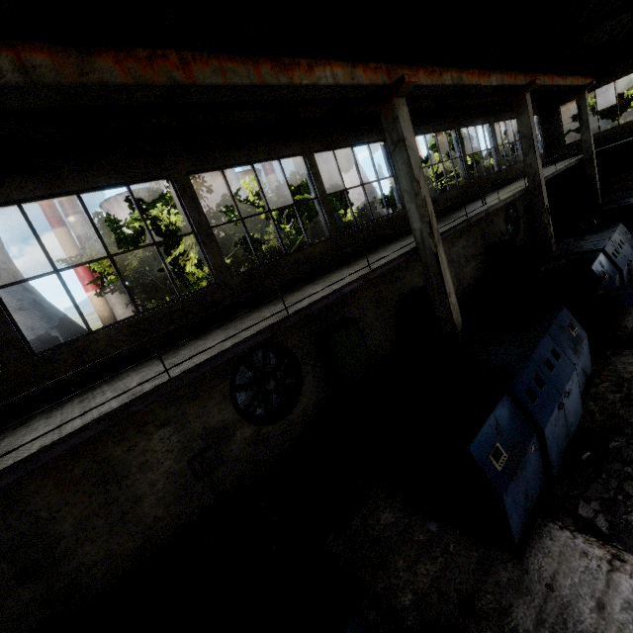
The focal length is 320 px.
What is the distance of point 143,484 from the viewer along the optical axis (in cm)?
666

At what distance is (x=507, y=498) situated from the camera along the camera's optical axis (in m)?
4.53

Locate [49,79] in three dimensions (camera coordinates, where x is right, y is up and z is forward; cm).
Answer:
(-299, 266, 355)

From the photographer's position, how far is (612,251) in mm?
9984

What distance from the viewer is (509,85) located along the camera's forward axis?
1157 centimetres

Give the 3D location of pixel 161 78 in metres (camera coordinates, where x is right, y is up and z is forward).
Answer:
(-2.09, 3.21, 4.27)

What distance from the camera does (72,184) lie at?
6047 millimetres

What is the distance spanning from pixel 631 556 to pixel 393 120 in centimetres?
885

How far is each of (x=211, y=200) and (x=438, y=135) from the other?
57013mm

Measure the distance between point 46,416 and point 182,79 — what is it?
5591 mm

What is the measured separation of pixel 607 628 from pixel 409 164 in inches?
331

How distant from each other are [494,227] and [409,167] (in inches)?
475

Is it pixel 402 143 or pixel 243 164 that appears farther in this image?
pixel 243 164

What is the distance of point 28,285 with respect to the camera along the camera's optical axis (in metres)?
60.9

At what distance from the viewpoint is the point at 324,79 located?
605cm

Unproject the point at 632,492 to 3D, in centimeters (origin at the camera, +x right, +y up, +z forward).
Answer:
(474, -263, 475)

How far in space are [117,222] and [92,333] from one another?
10457 mm

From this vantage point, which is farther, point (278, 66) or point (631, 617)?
point (278, 66)

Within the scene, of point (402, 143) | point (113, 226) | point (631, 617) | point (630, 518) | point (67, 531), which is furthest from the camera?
point (113, 226)

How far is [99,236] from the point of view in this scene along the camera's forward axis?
6.34 metres

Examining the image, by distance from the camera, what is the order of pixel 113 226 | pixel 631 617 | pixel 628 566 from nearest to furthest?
pixel 631 617 → pixel 628 566 → pixel 113 226

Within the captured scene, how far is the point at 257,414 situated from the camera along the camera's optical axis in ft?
29.3
